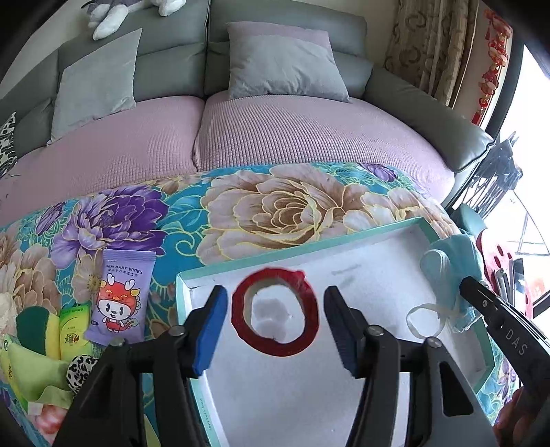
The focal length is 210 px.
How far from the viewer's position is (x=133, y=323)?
0.140 metres

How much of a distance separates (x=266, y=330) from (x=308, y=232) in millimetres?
117

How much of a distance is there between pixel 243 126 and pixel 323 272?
1.129 feet

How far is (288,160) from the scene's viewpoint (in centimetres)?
35.9

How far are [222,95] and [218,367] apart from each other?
754 mm

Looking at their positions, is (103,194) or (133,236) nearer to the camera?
(133,236)

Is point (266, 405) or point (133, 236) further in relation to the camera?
point (133, 236)

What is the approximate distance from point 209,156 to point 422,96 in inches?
35.12

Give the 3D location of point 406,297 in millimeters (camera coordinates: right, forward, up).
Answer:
(142, 188, -65)

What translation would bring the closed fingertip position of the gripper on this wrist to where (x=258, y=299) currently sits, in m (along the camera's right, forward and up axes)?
(-0.014, 0.051, -0.020)

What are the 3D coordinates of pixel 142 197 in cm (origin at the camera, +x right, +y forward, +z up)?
(-17.8, 24.4, 5.4)

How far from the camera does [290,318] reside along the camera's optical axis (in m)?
0.173

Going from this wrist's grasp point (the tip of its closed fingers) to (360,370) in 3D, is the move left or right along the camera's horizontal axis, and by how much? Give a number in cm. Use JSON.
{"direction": "right", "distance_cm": 3.2}

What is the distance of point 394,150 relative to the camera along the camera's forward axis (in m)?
0.426

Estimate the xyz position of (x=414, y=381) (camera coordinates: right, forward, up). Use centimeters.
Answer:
(5.4, 5.3, -5.6)

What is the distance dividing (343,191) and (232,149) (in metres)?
0.213

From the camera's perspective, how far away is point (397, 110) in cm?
64.0

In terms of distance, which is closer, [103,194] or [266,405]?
[266,405]

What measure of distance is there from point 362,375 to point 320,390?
0.105 metres

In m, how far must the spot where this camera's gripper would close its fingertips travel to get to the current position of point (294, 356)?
0.070

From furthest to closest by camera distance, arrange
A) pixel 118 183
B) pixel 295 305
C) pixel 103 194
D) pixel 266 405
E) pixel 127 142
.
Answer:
pixel 127 142 → pixel 118 183 → pixel 103 194 → pixel 295 305 → pixel 266 405

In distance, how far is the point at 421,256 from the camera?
0.723 ft

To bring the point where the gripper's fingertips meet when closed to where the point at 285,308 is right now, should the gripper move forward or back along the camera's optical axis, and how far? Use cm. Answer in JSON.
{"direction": "forward", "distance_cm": 4.8}

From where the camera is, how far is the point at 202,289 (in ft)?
0.593

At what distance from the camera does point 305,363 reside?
0.151m

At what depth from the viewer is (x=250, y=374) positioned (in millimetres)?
143

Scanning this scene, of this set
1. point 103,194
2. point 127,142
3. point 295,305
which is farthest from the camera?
point 127,142
